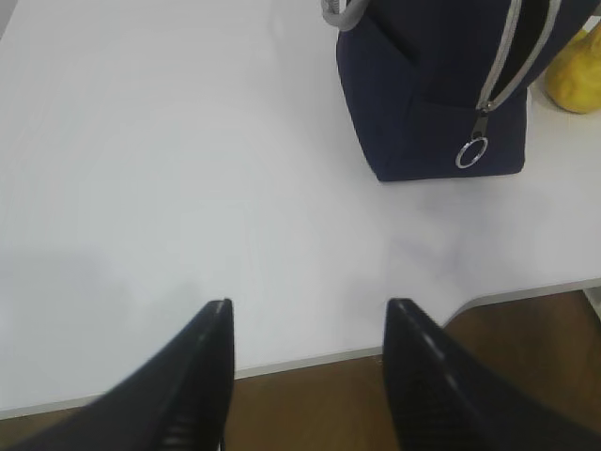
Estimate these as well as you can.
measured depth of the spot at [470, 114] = 0.362 meters
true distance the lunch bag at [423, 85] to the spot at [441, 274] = 0.150 meters
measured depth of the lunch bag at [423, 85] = 0.339 meters
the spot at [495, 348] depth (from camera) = 1.060 meters
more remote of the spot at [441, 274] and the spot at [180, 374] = the spot at [441, 274]
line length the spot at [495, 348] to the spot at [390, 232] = 0.811 meters
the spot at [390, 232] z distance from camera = 0.399 meters
